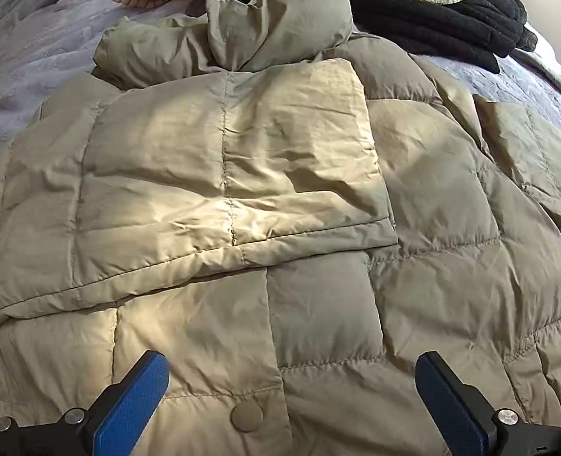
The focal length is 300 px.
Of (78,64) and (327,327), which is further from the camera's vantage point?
(78,64)

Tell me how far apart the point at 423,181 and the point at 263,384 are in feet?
0.508

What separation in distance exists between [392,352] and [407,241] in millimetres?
64

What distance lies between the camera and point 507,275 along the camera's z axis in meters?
0.146

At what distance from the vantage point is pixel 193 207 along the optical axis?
15.8cm

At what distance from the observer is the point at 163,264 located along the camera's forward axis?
146 mm

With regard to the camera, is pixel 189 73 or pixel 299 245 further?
pixel 189 73

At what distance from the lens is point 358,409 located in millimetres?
115

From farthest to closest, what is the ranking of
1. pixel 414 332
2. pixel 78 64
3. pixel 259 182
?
1. pixel 78 64
2. pixel 259 182
3. pixel 414 332

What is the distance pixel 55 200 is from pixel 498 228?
293 mm

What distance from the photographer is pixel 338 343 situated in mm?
133

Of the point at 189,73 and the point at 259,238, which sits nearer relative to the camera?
the point at 259,238

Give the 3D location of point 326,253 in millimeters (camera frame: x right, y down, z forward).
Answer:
(25, 14, 158)

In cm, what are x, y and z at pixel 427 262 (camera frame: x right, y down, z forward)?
(8.3, 1.8, 15.4)

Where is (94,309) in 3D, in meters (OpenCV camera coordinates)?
(-0.106, 0.043, 0.140)

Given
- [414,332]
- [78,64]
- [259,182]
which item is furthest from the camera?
[78,64]

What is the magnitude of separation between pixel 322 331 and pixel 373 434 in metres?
0.057

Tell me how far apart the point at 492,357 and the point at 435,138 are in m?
0.154

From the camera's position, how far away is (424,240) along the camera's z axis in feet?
0.526

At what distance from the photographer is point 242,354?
5.03 inches

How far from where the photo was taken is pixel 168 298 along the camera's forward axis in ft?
0.471

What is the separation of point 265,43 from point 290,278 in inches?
7.02

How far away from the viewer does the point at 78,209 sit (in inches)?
5.94
